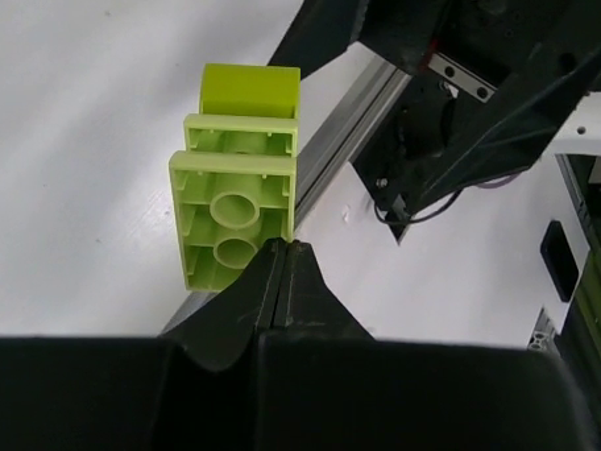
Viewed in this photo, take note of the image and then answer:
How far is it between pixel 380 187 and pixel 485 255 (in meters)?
0.263

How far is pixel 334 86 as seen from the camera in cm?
51.9

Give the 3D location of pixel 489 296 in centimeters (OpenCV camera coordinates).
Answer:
(27.2, 10.1, 75.0)

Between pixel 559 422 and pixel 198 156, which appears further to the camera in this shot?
pixel 198 156

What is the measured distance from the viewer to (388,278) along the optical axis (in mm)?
584

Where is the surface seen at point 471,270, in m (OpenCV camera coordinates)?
(0.233, 0.062, 0.711)

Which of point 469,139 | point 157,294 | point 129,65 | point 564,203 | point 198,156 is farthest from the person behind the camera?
point 564,203

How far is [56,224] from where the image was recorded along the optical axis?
0.345m

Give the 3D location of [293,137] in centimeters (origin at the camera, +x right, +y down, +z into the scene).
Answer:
(-0.2, -2.4, 14.3)

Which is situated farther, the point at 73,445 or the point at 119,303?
the point at 119,303

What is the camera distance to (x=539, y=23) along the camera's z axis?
0.215 metres

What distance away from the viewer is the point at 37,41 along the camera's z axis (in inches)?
12.93

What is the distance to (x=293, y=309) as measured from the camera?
9.3 cm

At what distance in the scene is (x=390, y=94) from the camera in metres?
0.573

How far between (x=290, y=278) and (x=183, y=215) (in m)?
0.049

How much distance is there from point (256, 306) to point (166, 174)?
322mm

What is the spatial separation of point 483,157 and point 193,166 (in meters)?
0.145

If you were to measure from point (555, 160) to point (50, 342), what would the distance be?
98.3 cm

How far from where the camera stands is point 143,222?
38.7 cm

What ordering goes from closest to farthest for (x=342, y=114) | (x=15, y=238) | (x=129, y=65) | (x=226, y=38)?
1. (x=15, y=238)
2. (x=129, y=65)
3. (x=226, y=38)
4. (x=342, y=114)

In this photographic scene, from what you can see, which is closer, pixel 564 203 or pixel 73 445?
pixel 73 445

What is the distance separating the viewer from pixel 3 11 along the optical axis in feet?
1.029

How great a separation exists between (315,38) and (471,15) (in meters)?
0.075
